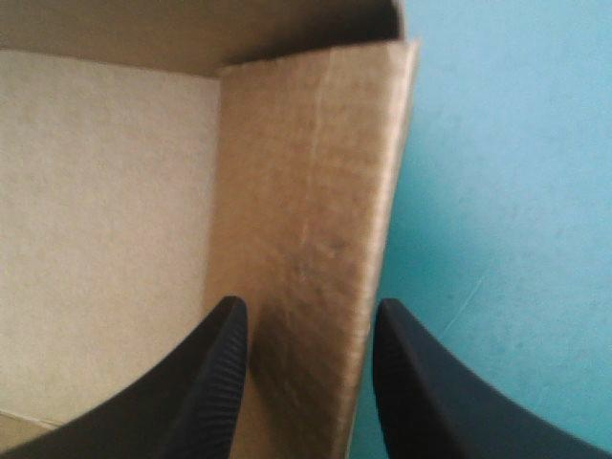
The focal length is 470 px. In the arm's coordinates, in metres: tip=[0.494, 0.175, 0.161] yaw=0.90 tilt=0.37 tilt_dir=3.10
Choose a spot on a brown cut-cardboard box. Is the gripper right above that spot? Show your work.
Brown cut-cardboard box: at (201, 150)
Going straight down, the gripper lands at: (347, 273)
Offset right in the image: about -0.064 m
Offset up in the image: about 0.050 m
Image right, in the arm's axes = (cos(yaw), sin(yaw)) = (cos(0.90), sin(0.90)) = (0.622, 0.783)
Image up, in the arm's axes = (-sin(yaw), cos(yaw)) = (-0.783, 0.622)
Move = offset right * image right + offset up * image up = -0.064 * (0.622, 0.783) + 0.050 * (-0.783, 0.622) = (-0.079, -0.019) m
Target = tip + move = (0.494, 0.175) + (-0.079, -0.019) = (0.415, 0.156) m
Distance to move = sqrt((-0.079)^2 + (-0.019)^2) = 0.081 m
Lined up (within 0.02 m)? 0.081 >= 0.02, so no
